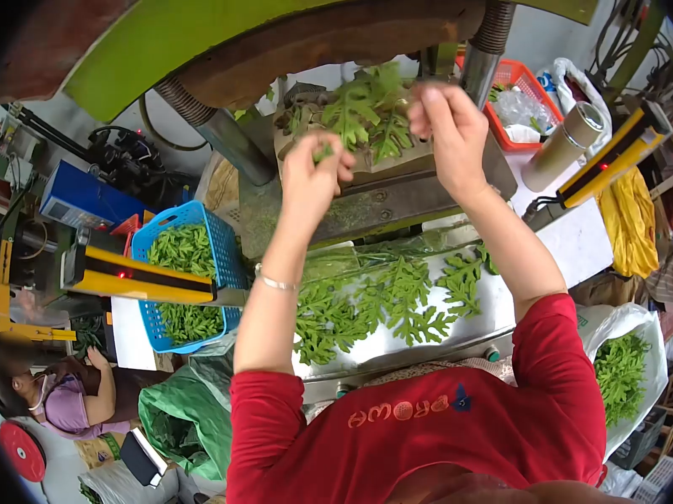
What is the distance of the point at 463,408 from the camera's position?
8.38 inches

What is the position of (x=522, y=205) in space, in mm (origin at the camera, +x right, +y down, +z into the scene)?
(379, -97, 423)

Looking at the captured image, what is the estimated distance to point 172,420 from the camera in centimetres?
59.5

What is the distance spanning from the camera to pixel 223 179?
838 mm

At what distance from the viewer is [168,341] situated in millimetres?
588

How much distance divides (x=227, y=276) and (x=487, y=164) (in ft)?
1.955

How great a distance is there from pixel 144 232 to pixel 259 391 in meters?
0.593

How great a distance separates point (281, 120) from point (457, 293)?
1.386ft

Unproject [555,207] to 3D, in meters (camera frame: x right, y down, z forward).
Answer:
(0.333, -0.070, 0.287)

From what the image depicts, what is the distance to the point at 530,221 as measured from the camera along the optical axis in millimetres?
342

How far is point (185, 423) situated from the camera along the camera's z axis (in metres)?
0.626

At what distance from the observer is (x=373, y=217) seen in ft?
1.257

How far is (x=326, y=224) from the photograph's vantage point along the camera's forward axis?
1.280 ft

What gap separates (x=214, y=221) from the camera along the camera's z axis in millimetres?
612

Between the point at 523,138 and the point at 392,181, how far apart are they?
31.7cm

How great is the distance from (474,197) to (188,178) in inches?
57.47

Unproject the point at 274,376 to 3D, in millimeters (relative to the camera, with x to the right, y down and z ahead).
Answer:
(-74, 146, 276)
